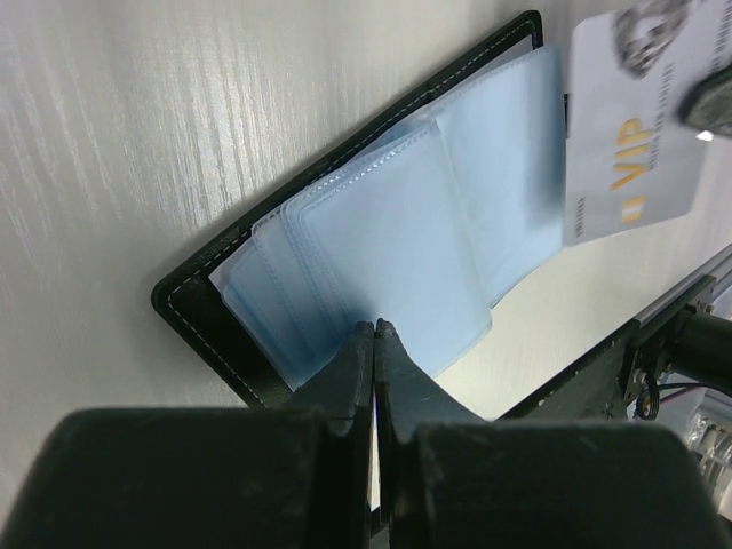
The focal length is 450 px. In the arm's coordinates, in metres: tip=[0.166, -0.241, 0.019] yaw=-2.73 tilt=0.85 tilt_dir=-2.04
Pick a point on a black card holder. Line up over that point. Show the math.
Black card holder: at (187, 300)
Spot straight below the gripper: (356, 322)
Offset right in the image: about -0.056 m
Offset up in the image: about 0.025 m
Image right, in the arm's axes = (cos(yaw), sin(yaw)) = (cos(-2.73), sin(-2.73)) = (-0.916, -0.400)
Image up, in the arm's axes = (-sin(yaw), cos(yaw)) = (0.400, -0.916)
Move = offset right * image right + offset up * image up = -0.056 * (-0.916, -0.400) + 0.025 * (0.400, -0.916) = (0.061, -0.001) m
Goal = tip + move = (0.166, -0.241) + (0.061, -0.001) = (0.227, -0.242) m
Length of the move = sqrt(0.061^2 + (-0.001)^2) = 0.061 m
Lined up to begin with (within 0.02 m)? 0.061 >= 0.02, so no
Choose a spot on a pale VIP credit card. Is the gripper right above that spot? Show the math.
Pale VIP credit card: at (634, 160)
Spot straight below the gripper: (356, 322)
Offset right in the image: about 0.097 m
Offset up in the image: about 0.050 m
Image right, in the arm's axes = (cos(yaw), sin(yaw)) = (cos(-2.73), sin(-2.73)) = (-0.916, -0.400)
Image up, in the arm's axes = (-sin(yaw), cos(yaw)) = (0.400, -0.916)
Move = offset right * image right + offset up * image up = 0.097 * (-0.916, -0.400) + 0.050 * (0.400, -0.916) = (-0.069, -0.085) m
Goal = tip + move = (0.166, -0.241) + (-0.069, -0.085) = (0.097, -0.326) m
Length of the move = sqrt((-0.069)^2 + (-0.085)^2) = 0.109 m
Lined up (within 0.02 m)? 0.109 >= 0.02, so no
